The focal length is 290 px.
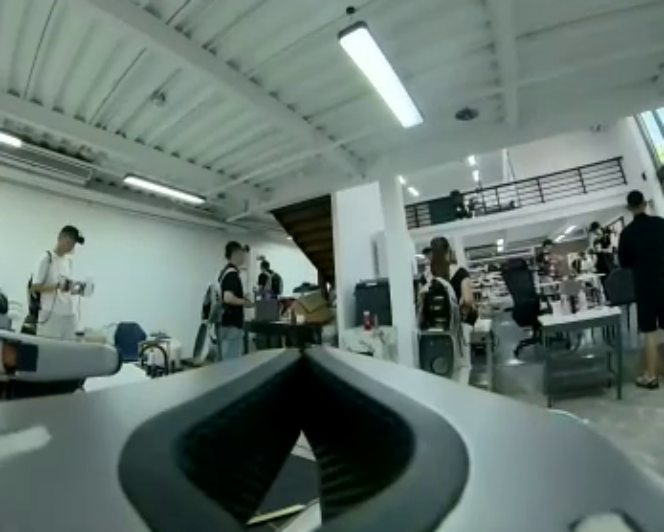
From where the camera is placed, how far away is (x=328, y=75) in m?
2.021

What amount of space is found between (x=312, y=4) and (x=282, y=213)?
3.719 metres

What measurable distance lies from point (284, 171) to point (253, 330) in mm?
2288

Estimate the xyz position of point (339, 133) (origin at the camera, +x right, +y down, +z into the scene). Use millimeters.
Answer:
(100, -1443, 2928)

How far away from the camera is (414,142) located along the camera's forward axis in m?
3.233

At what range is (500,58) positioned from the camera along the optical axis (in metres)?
1.699

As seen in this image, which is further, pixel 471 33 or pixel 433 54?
pixel 433 54

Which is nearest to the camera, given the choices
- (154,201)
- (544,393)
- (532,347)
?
(544,393)

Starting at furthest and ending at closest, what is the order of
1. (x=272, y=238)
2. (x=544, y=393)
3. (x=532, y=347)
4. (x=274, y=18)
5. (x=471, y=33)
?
(x=272, y=238) > (x=532, y=347) > (x=544, y=393) > (x=471, y=33) > (x=274, y=18)

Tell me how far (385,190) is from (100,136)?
3.396 meters

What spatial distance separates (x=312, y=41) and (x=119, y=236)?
4130 millimetres

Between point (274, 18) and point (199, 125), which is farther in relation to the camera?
point (199, 125)

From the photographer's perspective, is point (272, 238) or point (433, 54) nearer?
point (433, 54)

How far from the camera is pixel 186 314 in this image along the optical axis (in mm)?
4836

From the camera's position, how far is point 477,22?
1.473 m

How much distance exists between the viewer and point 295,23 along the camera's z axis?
1475 millimetres

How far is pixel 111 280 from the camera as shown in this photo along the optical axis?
379.1 centimetres

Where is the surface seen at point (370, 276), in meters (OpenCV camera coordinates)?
(0.597, 0.170, 4.552)

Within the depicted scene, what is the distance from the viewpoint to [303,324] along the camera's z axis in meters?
3.649

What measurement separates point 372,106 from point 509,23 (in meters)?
1.422

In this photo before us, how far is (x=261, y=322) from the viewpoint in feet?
13.008

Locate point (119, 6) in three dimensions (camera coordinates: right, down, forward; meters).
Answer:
(-1.262, -1.492, 1.013)

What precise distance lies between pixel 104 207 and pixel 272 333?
3.258m
